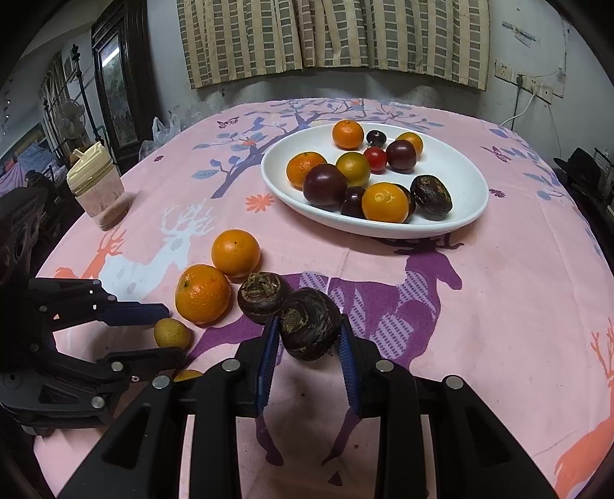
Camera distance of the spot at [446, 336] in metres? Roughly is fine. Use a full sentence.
Along the camera's viewing axis, the spot at [446, 336] is 0.13 metres out.
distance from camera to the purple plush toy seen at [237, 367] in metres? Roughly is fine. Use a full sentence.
There isn't a purple plush toy in this view.
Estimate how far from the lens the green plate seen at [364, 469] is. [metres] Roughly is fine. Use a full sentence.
No green plate in view, so I can't say.
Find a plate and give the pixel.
[472, 200]
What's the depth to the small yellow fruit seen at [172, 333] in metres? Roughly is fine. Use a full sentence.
The distance from the camera to the small yellow fruit seen at [172, 333] is 0.13 metres.
